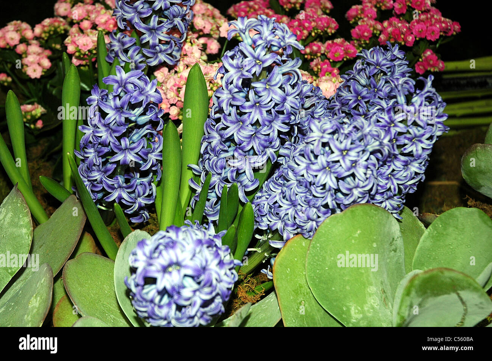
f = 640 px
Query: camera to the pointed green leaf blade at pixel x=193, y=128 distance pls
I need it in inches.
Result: 20.8 in.
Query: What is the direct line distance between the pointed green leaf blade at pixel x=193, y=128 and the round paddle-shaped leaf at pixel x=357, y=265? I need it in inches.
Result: 6.9 in.
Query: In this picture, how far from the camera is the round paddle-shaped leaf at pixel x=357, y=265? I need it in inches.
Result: 18.2 in.
